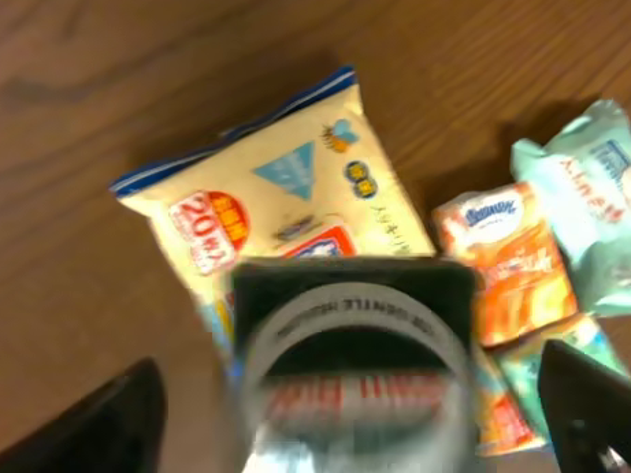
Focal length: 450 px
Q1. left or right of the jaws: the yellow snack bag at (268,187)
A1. left

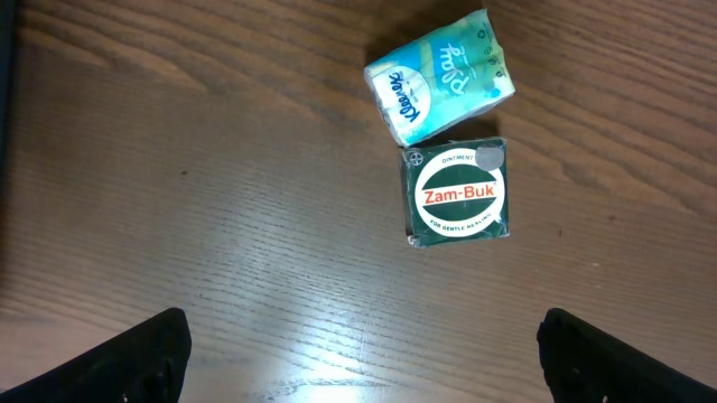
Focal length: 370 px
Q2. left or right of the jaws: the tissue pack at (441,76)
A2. right

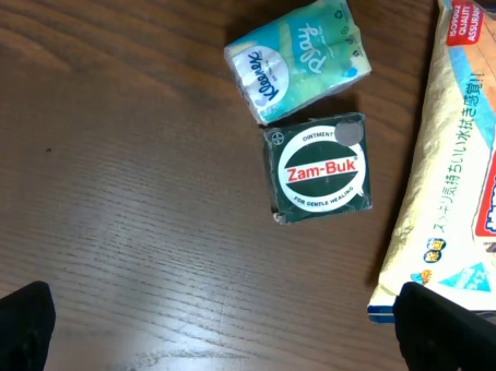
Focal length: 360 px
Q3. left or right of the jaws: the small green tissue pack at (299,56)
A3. right

